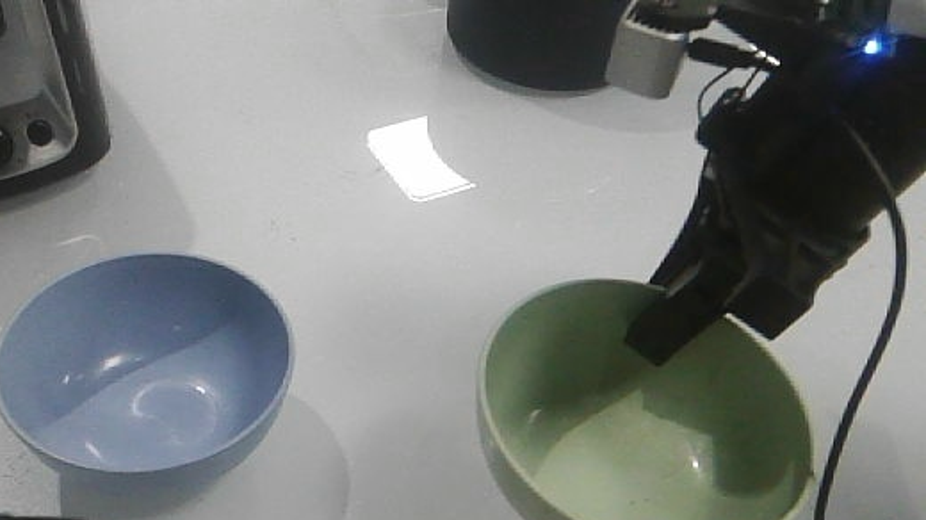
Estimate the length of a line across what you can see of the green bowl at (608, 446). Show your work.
True size ~ 13.3 cm
Edge pixels: (479, 419), (807, 419)
Size in pixels = 807 - 479 = 328 px
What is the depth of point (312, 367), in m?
0.475
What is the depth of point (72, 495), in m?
0.417
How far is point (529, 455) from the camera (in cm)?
39.4
